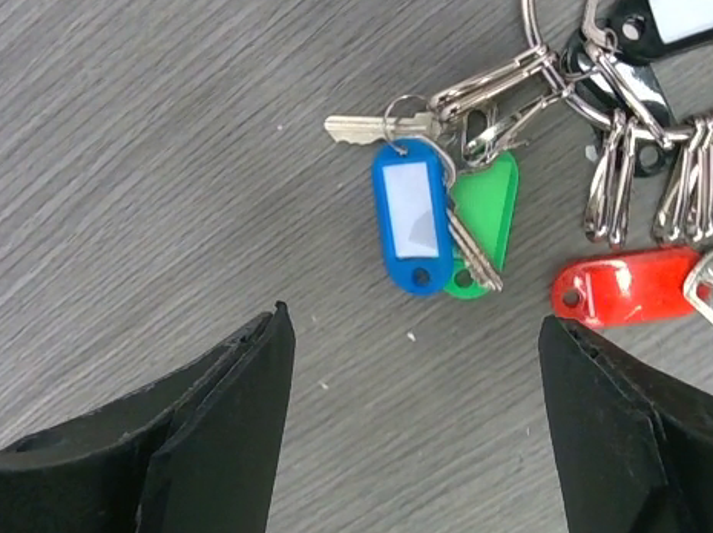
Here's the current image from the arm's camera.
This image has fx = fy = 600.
Is the blue tag at pixel <407, 175> within 8 centimetres of the gripper's fingertips, taking the shortest straight path?
Options: No | Yes
Yes
With the red tag at pixel <632, 287> as the goal, is the required motion of the blue tag at pixel <407, 175> to the left or to the right in the image?
Options: left | right
right
Image question: is the red tag at pixel <632, 287> up or down from the blue tag at pixel <407, 175>?
Options: up | down
down
